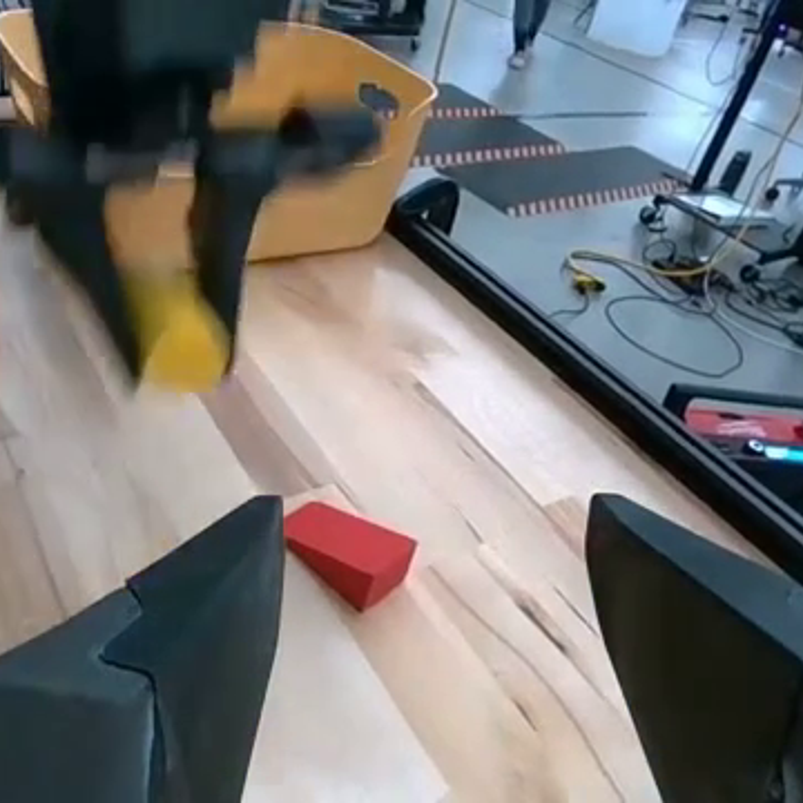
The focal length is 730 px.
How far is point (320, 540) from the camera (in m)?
0.317
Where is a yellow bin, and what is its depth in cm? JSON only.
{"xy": [317, 68], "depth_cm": 60.6}
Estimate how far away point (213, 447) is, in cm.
36.8
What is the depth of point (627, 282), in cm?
272.8
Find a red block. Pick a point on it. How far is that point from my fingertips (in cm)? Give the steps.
Where the fingertips would meet: pixel (435, 528), depth ≈ 10.9 cm
Red block: pixel (358, 554), depth ≈ 30.5 cm
Ahead = object depth − fingertip depth = 30.5 − 10.9 = 19.6 cm
Right of the fingertips ≈ -1.4 cm
Down from the fingertips ≈ 4.4 cm
Straight-line distance = √(ahead² + right² + down²) = √(19.6² + (-1.4)² + 4.4²) = 20.1 cm
